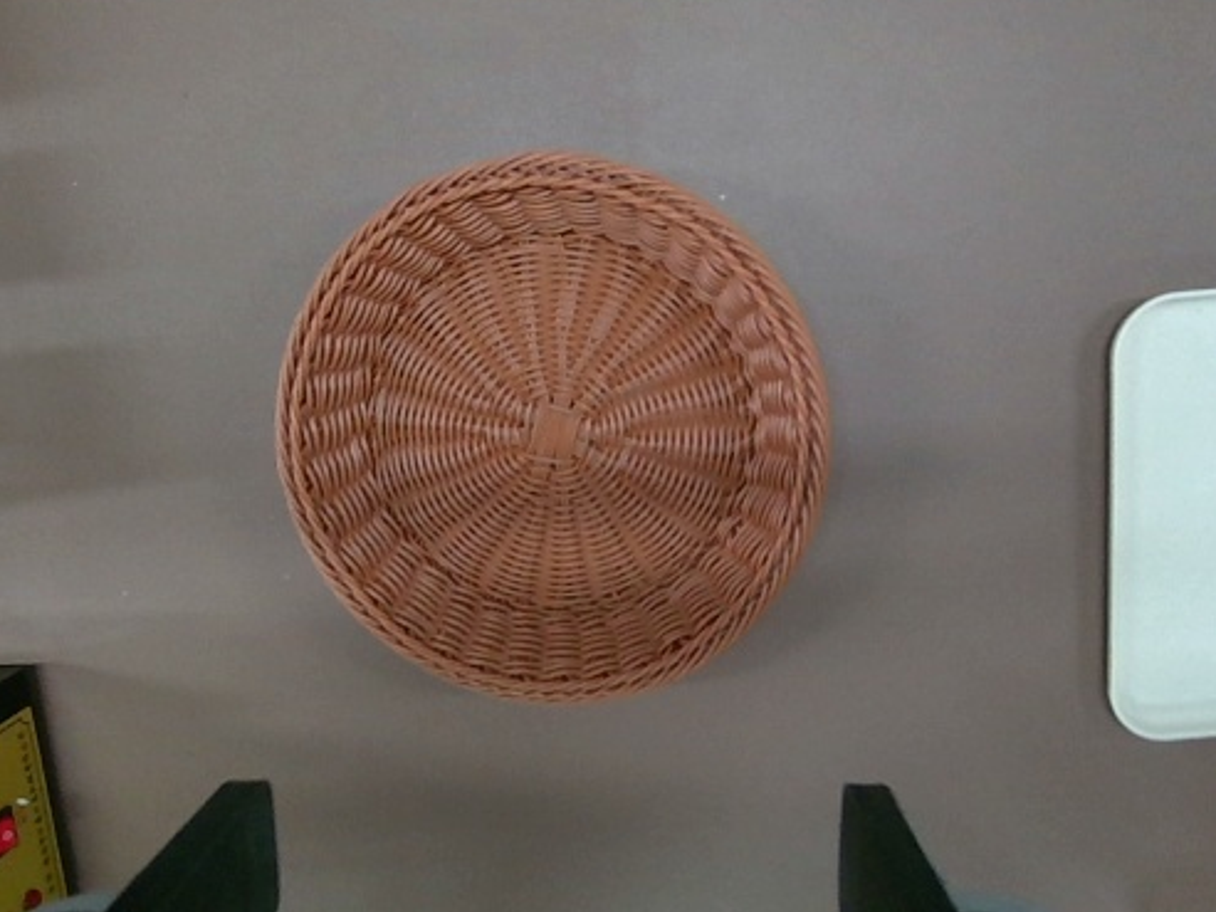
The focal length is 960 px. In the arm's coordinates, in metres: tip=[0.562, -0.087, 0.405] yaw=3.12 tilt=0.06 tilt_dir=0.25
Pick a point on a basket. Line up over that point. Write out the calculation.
Basket: at (552, 431)
Going straight down, the gripper lands at: (647, 459)
Gap right in the image ~ -0.054 m
Gap up in the image ~ 0.016 m
Image right, in the arm's axes = (cos(yaw), sin(yaw)) = (cos(3.12), sin(3.12)) = (-1.000, 0.022)
Image up, in the arm's axes = (-sin(yaw), cos(yaw)) = (-0.022, -1.000)
Move = gap right * image right + gap up * image up = -0.054 * (-1.000, 0.022) + 0.016 * (-0.022, -1.000) = (0.054, -0.017) m
Goal = tip + move = (0.562, -0.087) + (0.054, -0.017) = (0.616, -0.104) m
Distance to move = sqrt(0.054**2 + (-0.017)**2) = 0.057 m
Lined up to begin with (within 0.02 m)? 0.057 >= 0.02, so no
